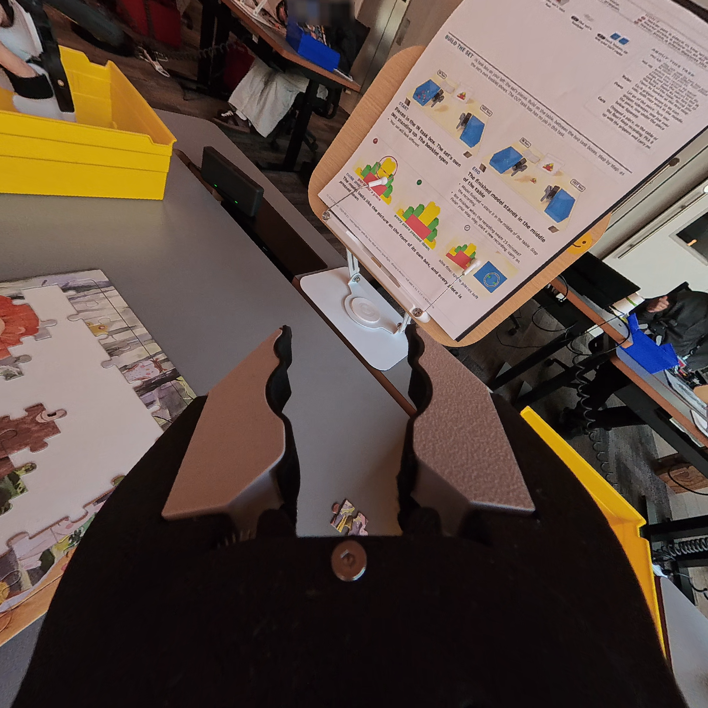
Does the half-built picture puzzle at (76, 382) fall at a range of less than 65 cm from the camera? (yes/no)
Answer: yes
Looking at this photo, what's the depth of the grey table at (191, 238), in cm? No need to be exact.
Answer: Roughly 47 cm from the viewpoint.
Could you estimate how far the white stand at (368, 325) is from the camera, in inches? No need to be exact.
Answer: I'd say 21 in.
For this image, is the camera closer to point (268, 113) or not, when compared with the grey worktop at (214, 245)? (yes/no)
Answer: no
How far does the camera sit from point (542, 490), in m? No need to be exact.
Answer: Point (542, 490) sits about 0.06 m away.
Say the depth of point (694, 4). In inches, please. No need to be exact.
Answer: Roughly 11 in from the viewpoint.
